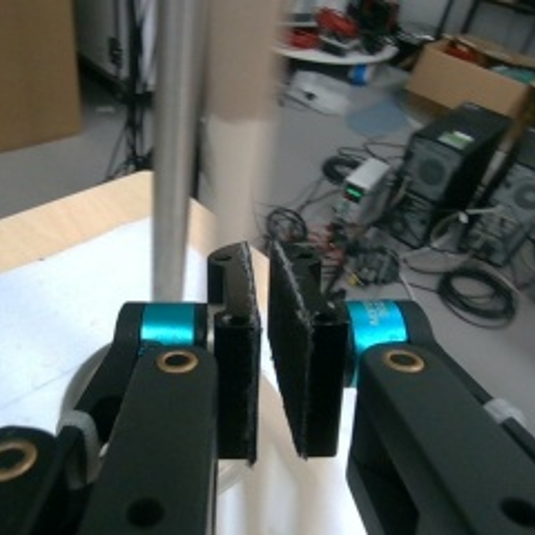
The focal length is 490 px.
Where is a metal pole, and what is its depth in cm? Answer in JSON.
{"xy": [174, 94], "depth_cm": 19.5}
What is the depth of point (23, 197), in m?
1.585
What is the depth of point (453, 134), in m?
1.410
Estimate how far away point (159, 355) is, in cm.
7.2
